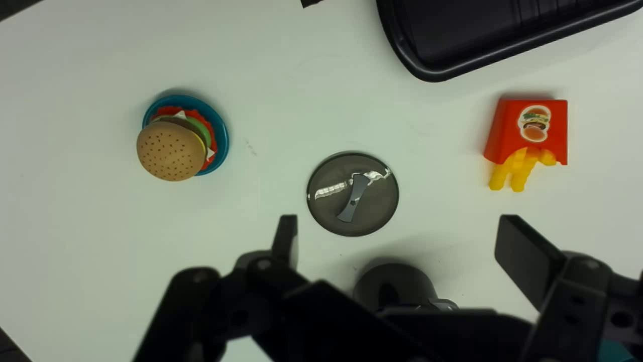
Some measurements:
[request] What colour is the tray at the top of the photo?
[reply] Black
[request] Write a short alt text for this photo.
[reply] A robot gripper hovers over a white table with a toy burger, toy fries and a round dark disc.
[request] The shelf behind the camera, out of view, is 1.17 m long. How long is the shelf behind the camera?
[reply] 1.17 m
[request] Need depth of pixel <384, 285> from the camera. No need to be exact.
[reply] 449 mm.
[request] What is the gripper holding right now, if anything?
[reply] Nothing between its fingers
